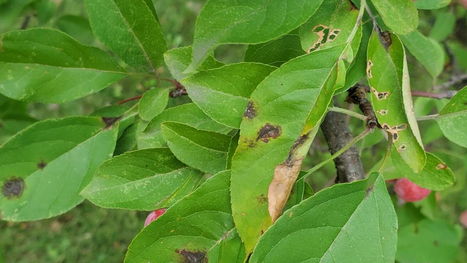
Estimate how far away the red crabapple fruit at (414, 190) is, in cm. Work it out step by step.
Edges: (395, 181), (427, 197)
True size ~ 2.0 cm
Apparent size = sqrt((427 - 395)**2 + (197 - 181)**2) = 36 px
Focal length ~ 710 px
Depth = focal length * true size / apparent size = 710 * 2.0 / 36 = 39.4 cm
